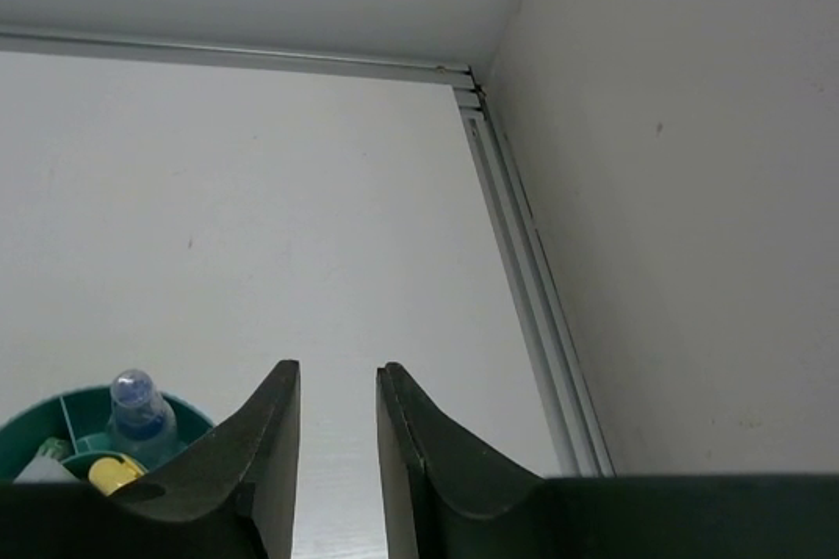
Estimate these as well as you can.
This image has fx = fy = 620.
Query: How far does the yellow cap sit to either side of the jaws, in millimetres? Return JSON. Use signs: + is right.
Result: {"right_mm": -99}
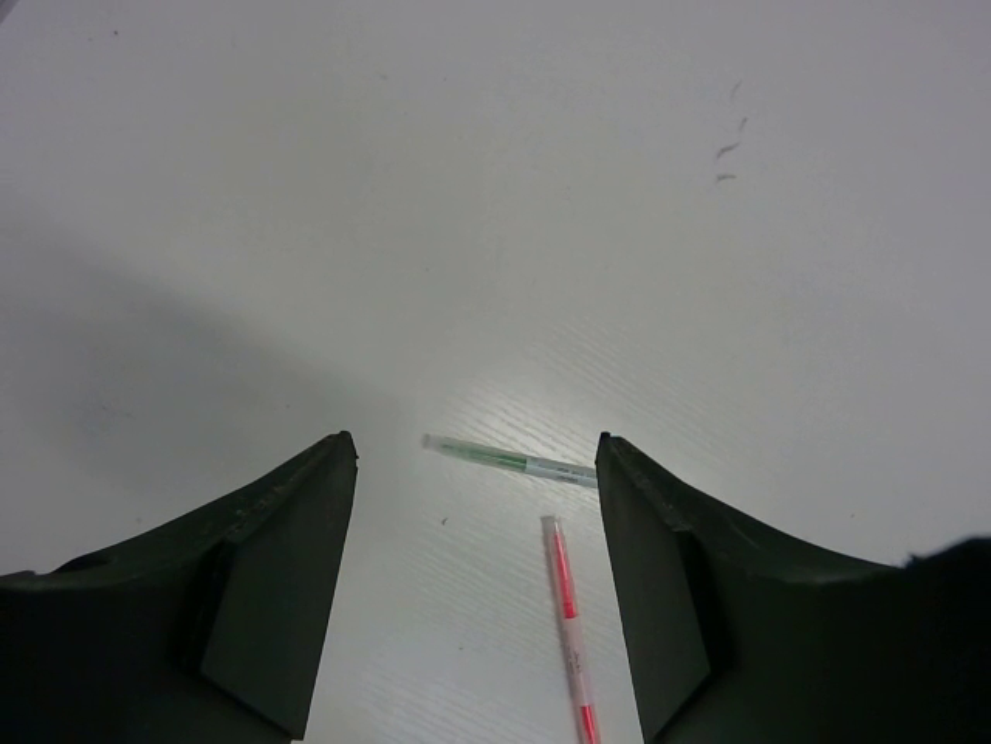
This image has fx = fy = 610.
Query: How far does the pink-red pen sit to either side of the jaws, in millimetres? Return JSON. Positive means right.
Result: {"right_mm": 36}
